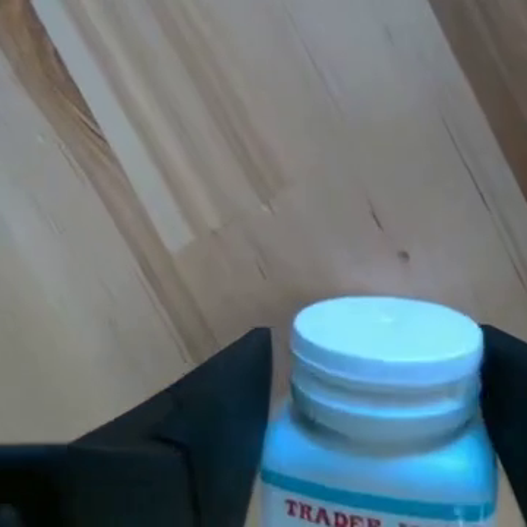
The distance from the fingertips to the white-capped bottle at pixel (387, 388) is 0.027 m.
